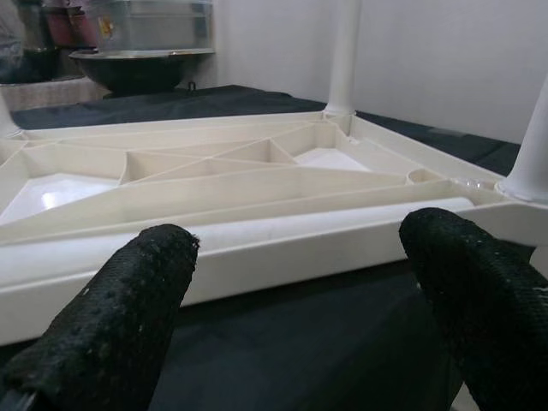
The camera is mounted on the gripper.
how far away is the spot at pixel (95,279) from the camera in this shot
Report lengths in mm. 67 millimeters.
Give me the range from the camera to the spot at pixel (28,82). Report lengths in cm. Close to 104.8 centimeters.
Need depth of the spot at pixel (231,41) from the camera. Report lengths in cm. Its depth is about 97.2 centimeters.
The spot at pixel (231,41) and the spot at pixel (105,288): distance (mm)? I get 1021 millimeters.
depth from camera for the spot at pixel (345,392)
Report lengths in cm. Its depth is about 16.0 centimeters.
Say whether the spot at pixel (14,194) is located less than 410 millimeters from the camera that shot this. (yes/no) Yes
